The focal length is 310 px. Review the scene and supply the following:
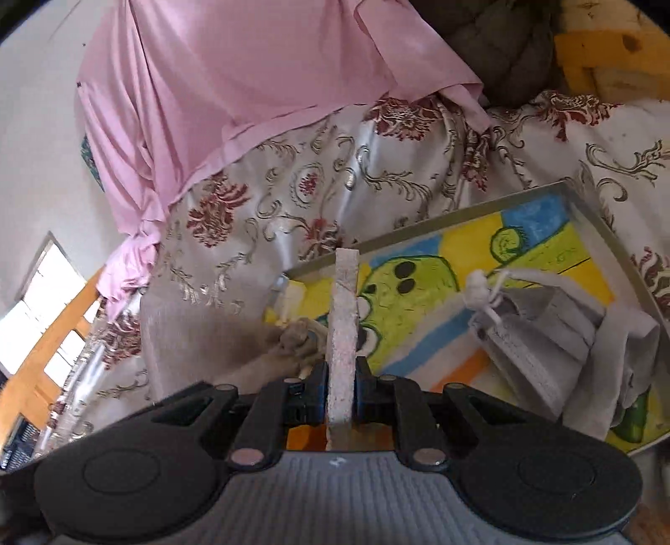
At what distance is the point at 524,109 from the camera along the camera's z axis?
368 millimetres

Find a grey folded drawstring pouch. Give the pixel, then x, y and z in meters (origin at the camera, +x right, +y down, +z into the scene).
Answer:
(557, 336), at (0.110, 0.023, 0.127)

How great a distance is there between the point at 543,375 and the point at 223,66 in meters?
0.940

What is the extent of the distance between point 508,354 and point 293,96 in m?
0.800

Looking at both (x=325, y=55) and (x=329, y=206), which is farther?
(x=325, y=55)

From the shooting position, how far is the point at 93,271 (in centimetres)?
112.0

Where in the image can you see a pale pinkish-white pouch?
(344, 319)

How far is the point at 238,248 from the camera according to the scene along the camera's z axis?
45.5cm

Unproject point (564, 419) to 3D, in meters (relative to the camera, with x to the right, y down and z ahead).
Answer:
(0.117, 0.066, 0.119)

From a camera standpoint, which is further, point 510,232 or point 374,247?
point 374,247

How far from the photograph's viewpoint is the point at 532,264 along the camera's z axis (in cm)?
23.2

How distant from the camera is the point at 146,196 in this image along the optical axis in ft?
2.698

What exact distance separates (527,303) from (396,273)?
196 millimetres

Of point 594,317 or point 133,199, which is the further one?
point 133,199

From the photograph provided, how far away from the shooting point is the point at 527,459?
0.048 metres

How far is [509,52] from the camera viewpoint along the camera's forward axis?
0.330m

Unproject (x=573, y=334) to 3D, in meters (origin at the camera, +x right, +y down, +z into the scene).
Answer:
(0.120, 0.022, 0.125)

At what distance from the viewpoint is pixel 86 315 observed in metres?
0.587

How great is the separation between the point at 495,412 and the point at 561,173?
32.5cm
